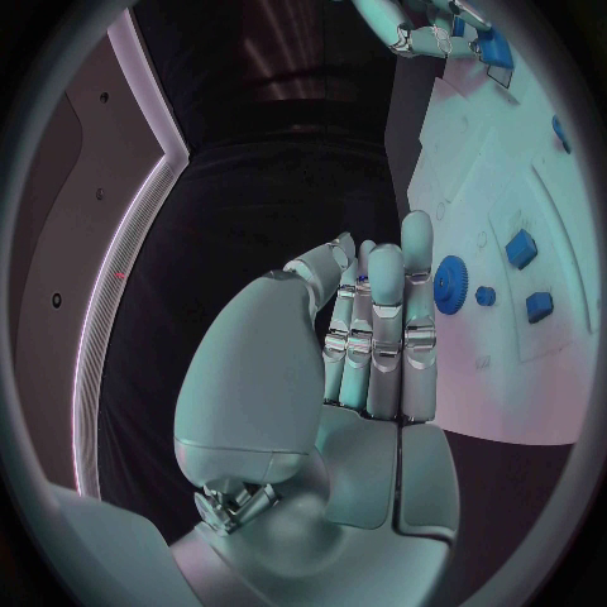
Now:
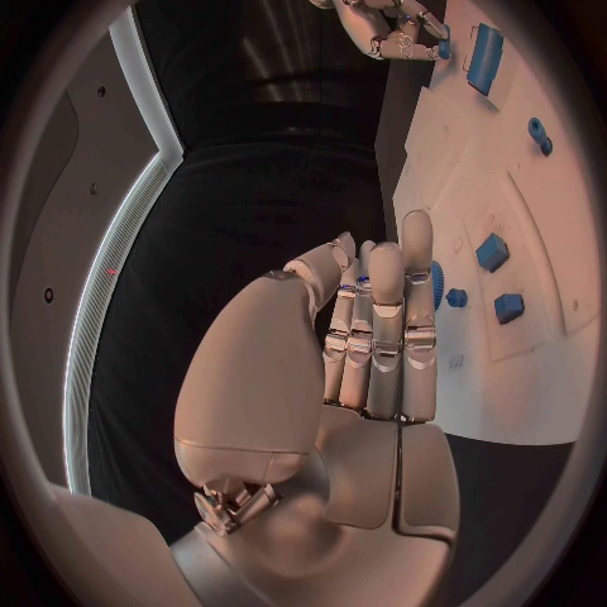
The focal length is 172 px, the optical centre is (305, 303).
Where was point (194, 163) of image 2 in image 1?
[200, 165]
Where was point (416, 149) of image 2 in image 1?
[432, 141]
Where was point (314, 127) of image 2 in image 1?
[320, 124]
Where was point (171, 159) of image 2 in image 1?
[177, 162]
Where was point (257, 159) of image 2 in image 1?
[263, 159]
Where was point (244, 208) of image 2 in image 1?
[252, 207]
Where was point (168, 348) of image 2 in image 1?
[178, 350]
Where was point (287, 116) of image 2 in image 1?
[292, 114]
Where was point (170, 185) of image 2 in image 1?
[176, 187]
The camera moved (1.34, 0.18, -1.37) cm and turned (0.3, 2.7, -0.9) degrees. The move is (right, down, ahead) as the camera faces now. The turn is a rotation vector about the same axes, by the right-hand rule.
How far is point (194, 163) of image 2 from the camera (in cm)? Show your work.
Match in image 1: (200, 165)
Lens distortion: too large to triangulate
Depth by eye ≈ 115.1 cm
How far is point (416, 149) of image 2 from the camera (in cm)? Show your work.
Match in image 1: (432, 141)
Lens distortion: too large to triangulate
Depth by eye ≈ 20.7 cm
